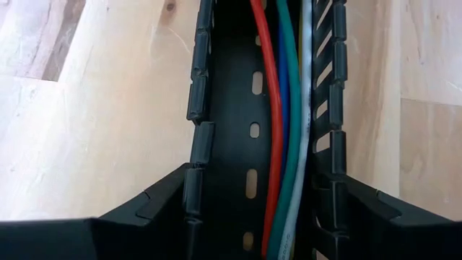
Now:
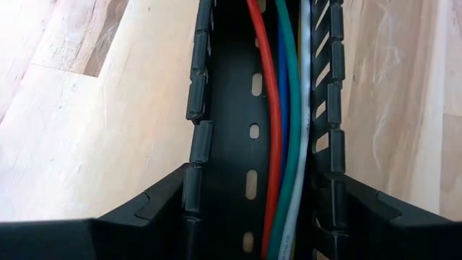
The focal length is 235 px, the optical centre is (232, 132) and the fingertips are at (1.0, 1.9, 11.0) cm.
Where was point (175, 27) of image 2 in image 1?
[135, 26]
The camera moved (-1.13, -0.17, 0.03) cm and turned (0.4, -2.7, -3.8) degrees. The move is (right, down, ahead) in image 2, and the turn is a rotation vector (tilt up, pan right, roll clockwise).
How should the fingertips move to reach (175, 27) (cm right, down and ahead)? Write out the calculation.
In image 1: (135, 26)
Lens distortion: small
Without the rotation = (135, 26) rotated by (-0.4, 2.7, 3.8) degrees = (155, 24)
Shift in x = 155 - 175 = -20 px
Pixels from centre = 155 - 232 = -77 px
Depth = (focal length * move right - pixels from centre * move ahead) / shift = (235 * (-1.13) - (-77) * 0.03) / (-20) = (-265.55 - (-2.31)) / (-20) = -263.24 / (-20) = 13.2 cm
Right of the camera = (x - centre x) * depth / focal length = (175 - 232) * 13.2 / 235 = -3.2 cm
Down from the camera = (y - centre y) * depth / focal length = (27 - 132) * 13.2 / 235 = -5.9 cm
Offset = (right, down, depth) - fingertips = (-3.2, -5.9, 13.2) - (1.0, 1.9, 11.0) = (-4.2, -7.8, 2.2) cm
Would closing now pinch that exact spot? no
